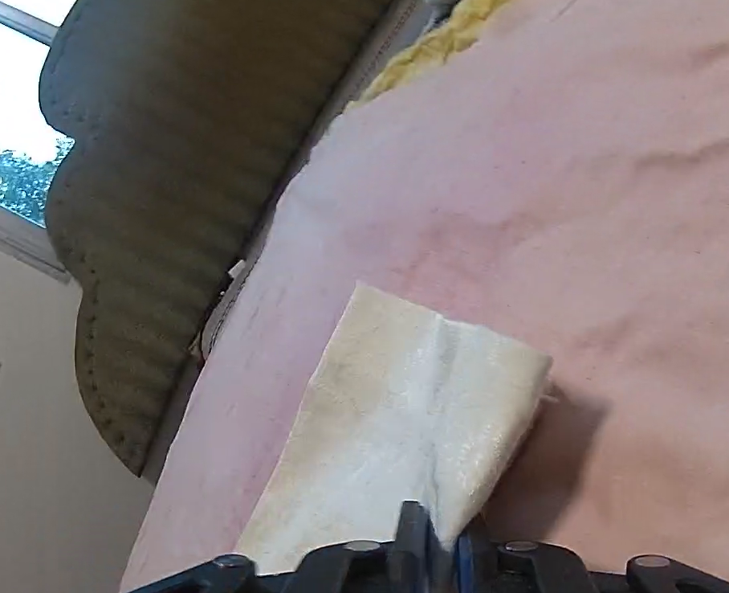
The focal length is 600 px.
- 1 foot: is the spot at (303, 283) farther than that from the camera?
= yes
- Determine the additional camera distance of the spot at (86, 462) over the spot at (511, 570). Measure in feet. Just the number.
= 4.5
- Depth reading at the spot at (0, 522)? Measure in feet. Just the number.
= 4.6
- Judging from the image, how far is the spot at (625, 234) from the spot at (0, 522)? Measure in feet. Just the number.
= 5.9
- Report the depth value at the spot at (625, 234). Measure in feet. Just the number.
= 0.5
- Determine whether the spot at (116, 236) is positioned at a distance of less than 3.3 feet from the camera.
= no
